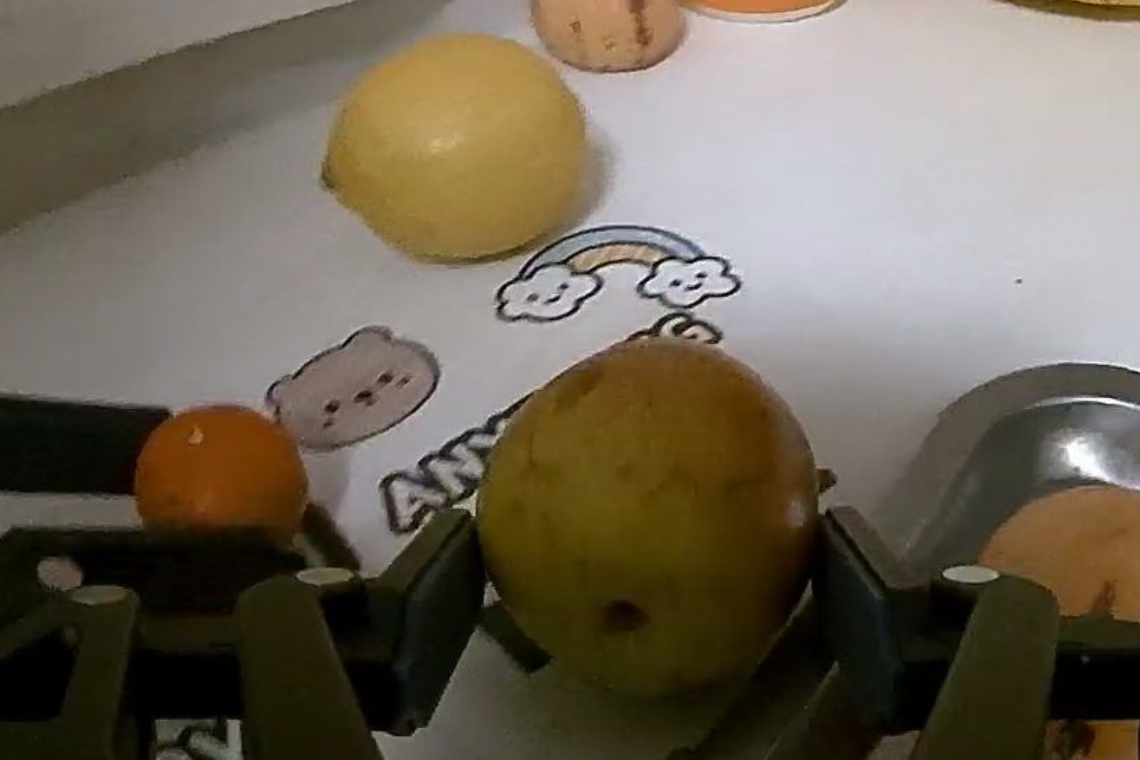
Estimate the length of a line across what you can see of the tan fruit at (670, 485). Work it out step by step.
Actual size ~ 4.6 cm
Opposite edges: (559, 660), (745, 369)
Size in the image = sqrt((745 - 559)**2 + (660 - 369)**2) = 345 px
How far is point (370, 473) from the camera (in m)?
0.204
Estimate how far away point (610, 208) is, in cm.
27.8
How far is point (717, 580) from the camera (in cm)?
12.1
